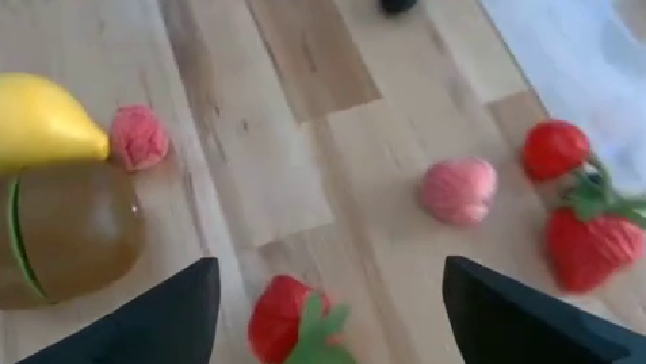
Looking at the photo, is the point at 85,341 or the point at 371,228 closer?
the point at 85,341

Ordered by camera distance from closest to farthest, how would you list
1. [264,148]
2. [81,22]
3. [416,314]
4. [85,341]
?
[85,341]
[416,314]
[264,148]
[81,22]

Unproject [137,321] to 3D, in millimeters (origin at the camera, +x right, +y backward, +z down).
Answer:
(-31, -69, 23)

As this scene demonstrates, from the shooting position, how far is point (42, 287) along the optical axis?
134 mm

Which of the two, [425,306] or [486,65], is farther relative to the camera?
[486,65]

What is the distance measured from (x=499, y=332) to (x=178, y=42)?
199mm

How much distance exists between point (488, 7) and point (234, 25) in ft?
0.441

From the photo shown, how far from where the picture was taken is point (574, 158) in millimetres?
188

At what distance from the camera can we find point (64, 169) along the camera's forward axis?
145mm

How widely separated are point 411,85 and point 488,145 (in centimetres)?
4.6

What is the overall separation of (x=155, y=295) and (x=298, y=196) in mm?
113

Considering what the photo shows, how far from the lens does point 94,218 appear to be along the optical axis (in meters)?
0.141

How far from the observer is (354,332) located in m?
0.168

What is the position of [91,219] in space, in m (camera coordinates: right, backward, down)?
(-0.077, -0.140, 0.013)

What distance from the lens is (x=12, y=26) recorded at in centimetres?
21.7

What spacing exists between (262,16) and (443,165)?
0.407ft

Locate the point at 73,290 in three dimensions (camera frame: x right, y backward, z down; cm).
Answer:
(-8.4, -14.1, 3.7)

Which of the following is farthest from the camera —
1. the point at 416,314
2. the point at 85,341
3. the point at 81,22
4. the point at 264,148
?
the point at 81,22

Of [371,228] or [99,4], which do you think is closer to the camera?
[371,228]

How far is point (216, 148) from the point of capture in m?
0.197

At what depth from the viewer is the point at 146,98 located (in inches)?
8.07

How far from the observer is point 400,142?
0.205m

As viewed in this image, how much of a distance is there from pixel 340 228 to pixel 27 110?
0.424 ft
